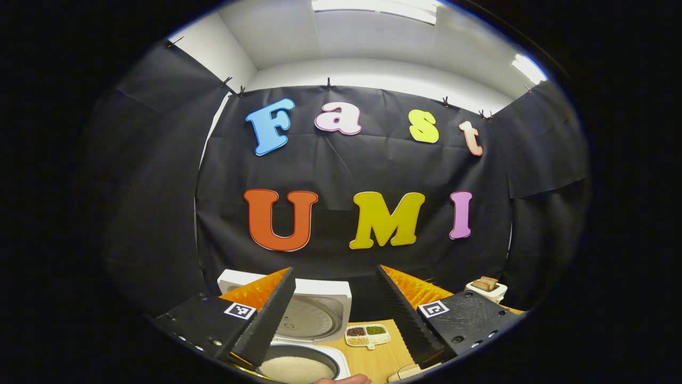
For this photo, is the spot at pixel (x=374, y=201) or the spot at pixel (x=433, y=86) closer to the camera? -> The spot at pixel (x=374, y=201).
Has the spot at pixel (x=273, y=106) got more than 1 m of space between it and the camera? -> No.
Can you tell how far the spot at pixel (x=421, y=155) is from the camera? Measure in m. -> 0.70 m.
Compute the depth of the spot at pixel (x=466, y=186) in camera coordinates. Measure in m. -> 0.70 m.
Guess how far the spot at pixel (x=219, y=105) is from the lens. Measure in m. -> 0.64 m.
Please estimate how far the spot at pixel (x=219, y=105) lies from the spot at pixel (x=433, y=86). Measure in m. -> 1.44 m.
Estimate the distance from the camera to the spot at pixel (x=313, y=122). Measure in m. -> 0.73 m.
